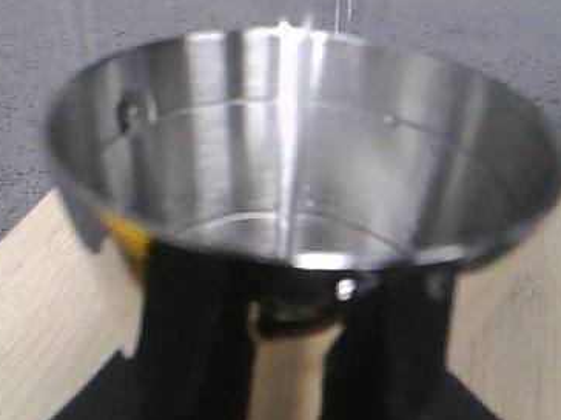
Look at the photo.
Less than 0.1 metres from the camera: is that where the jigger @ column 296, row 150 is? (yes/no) No.
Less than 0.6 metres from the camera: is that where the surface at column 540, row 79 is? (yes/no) Yes.
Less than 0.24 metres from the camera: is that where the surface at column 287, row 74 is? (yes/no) Yes.
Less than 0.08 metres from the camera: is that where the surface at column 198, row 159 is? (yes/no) No.
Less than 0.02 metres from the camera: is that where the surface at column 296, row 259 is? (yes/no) No.
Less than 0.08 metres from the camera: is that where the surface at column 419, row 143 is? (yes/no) No.
